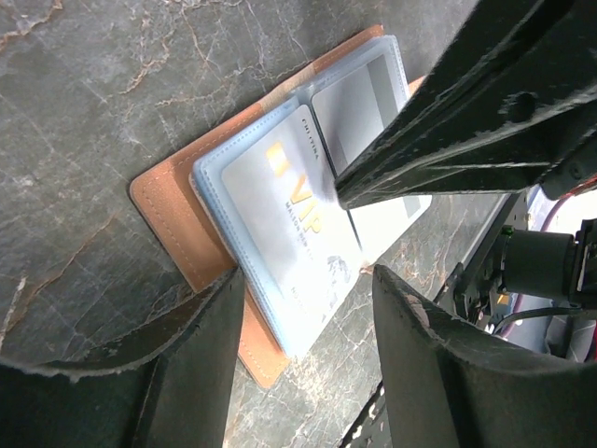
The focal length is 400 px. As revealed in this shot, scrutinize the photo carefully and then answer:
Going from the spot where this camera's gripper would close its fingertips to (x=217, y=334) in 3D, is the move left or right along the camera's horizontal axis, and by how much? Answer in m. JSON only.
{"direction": "left", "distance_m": 0.024}

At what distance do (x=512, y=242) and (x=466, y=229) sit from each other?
67 millimetres

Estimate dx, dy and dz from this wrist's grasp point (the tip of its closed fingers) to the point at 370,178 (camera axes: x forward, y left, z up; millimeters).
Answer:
(4, -25, 36)

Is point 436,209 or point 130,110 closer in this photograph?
point 130,110

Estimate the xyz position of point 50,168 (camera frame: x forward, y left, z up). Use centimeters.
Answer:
(10.9, 6.6, 1.5)

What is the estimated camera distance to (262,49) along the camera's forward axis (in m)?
0.160

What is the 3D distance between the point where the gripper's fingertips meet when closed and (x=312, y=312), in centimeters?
3.1

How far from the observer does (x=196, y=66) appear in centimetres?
13.9

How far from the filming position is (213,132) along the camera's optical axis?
14.0 cm

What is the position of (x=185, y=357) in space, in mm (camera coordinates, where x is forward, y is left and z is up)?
(81, 22, -26)

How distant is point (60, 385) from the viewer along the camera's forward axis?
4.3cm

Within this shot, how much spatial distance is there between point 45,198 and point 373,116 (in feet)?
0.441

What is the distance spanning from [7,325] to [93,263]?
25 millimetres

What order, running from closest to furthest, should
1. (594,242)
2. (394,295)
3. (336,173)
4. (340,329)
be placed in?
(394,295)
(336,173)
(340,329)
(594,242)

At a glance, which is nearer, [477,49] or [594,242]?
[477,49]

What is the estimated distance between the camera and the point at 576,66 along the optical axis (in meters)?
0.096

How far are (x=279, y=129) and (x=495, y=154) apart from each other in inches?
3.13

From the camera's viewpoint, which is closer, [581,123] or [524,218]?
[581,123]

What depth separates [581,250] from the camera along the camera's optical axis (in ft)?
1.106

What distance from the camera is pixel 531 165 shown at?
144 millimetres

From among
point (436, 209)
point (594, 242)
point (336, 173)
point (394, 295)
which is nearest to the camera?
point (394, 295)

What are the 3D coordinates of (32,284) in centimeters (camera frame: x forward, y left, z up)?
(10.8, 7.0, -1.6)

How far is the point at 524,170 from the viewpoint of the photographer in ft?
0.519

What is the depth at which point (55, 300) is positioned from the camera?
113mm

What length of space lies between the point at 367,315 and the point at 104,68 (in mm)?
181

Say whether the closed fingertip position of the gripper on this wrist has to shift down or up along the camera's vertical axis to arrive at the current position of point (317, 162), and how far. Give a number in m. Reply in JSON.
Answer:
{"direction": "up", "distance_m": 0.045}

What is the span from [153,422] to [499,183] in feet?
0.500
